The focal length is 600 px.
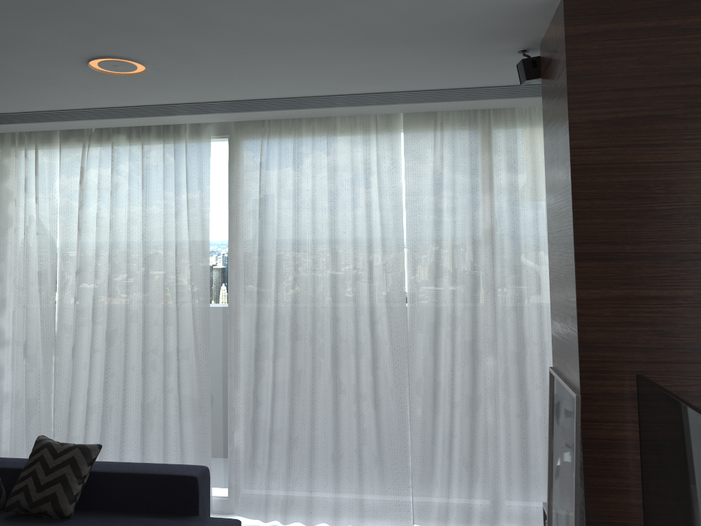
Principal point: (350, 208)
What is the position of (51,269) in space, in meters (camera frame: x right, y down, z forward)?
(-2.06, 0.42, 4.17)

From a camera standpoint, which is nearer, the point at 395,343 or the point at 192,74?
the point at 192,74

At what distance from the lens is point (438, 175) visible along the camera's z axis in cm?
373

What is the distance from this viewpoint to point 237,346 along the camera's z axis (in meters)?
3.88

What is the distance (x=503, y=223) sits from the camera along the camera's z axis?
12.3 feet

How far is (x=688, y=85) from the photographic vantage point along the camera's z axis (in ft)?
6.55

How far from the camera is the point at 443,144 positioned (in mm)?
3749

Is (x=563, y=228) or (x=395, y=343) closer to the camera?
(x=563, y=228)

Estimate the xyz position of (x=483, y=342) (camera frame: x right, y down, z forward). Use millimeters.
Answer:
(810, 814, 3679)

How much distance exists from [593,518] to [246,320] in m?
2.46

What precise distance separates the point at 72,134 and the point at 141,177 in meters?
0.58

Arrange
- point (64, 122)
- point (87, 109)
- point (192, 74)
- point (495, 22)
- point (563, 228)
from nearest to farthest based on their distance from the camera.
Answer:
point (563, 228) < point (495, 22) < point (192, 74) < point (87, 109) < point (64, 122)

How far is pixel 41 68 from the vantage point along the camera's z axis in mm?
2800

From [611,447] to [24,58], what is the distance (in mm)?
2776

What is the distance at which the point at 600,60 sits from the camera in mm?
2046

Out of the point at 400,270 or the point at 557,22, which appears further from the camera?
the point at 400,270

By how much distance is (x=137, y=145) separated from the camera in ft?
13.7

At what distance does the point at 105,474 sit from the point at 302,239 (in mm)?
1726

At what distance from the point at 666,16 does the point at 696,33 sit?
110 mm

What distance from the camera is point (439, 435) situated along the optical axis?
12.0 feet

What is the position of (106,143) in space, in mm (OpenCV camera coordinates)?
(-1699, -456, 4209)

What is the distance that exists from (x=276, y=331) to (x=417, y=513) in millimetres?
1387

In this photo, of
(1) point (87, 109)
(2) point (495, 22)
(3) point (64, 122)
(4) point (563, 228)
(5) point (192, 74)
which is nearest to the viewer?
(4) point (563, 228)
